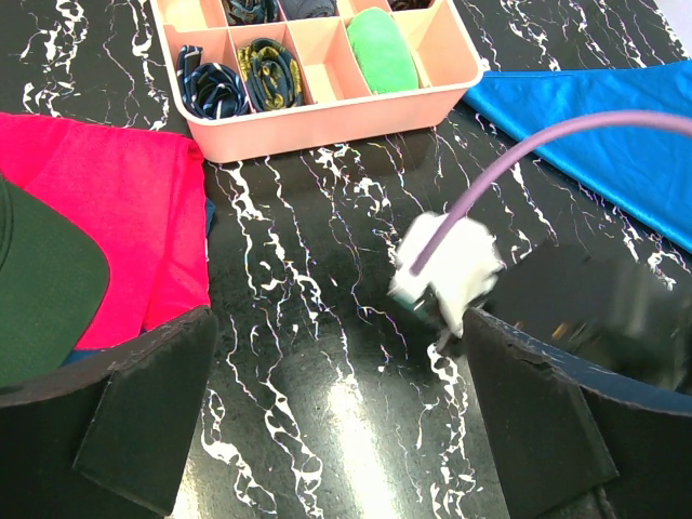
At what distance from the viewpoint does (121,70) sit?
44.7 cm

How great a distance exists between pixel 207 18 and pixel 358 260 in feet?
1.070

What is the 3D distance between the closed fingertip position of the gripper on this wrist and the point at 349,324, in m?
0.264

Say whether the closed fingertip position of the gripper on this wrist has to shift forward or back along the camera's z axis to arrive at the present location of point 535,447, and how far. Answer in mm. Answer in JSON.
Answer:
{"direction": "back", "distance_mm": 53}

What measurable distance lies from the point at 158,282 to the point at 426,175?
0.991ft

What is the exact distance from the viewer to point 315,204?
1.449ft

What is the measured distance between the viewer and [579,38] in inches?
23.68

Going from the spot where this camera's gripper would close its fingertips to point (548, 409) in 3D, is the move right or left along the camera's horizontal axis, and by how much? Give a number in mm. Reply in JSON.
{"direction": "right", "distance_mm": 45}

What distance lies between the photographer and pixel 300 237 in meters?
0.427

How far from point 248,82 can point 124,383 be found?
0.368m

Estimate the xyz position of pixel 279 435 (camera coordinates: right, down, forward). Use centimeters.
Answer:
(-6.0, 15.0, 36.8)

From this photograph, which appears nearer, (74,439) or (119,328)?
(74,439)

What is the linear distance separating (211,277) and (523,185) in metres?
0.370

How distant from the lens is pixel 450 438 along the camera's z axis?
0.395 metres

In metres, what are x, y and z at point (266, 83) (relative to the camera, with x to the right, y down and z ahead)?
(-0.081, -0.180, 0.420)

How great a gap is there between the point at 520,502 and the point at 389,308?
1.048 feet

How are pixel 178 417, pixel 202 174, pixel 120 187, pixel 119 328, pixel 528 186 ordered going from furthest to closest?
pixel 528 186
pixel 202 174
pixel 120 187
pixel 119 328
pixel 178 417

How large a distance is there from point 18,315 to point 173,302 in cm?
10.9

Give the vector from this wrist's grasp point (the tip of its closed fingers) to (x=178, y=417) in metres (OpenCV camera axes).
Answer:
(-0.044, 0.023, -0.035)

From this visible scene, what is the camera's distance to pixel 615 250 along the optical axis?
1.631 feet

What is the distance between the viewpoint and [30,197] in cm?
34.8

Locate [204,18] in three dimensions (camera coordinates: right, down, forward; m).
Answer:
(-0.163, -0.280, 0.477)

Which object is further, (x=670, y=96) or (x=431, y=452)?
(x=670, y=96)

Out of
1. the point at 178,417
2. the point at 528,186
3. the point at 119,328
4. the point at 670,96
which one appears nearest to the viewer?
the point at 178,417

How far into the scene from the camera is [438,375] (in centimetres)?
41.1

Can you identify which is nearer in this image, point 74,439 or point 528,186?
point 74,439

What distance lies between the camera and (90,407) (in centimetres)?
7.3
